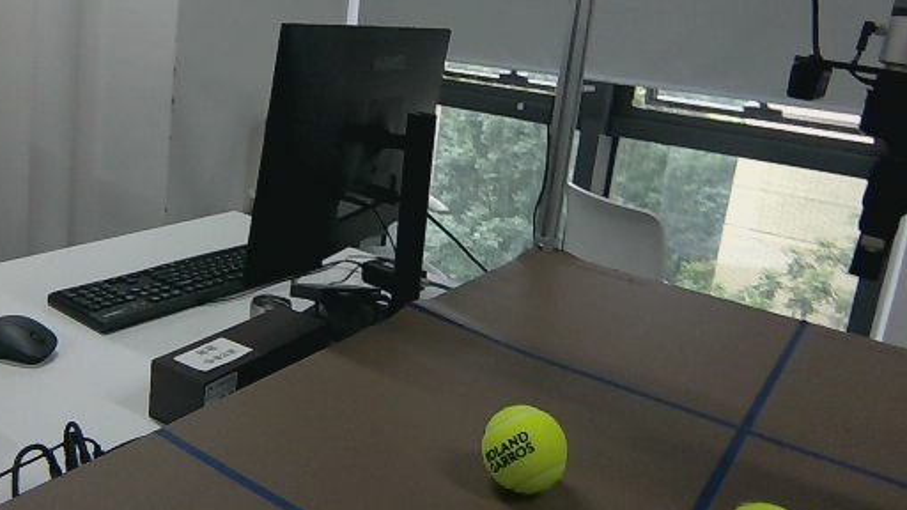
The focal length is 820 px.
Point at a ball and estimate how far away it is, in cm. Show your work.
Location: (525, 440)
Edges: (525, 406), (525, 493)
Span in the image = 493 - 406 = 87 px
True span ~ 6.6 cm
Distance from the camera = focal length * true span / span in the image = 820 * 6.6 / 87 = 62.2 cm
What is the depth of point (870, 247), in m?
0.68
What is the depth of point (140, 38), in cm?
235.0
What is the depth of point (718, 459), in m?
0.75
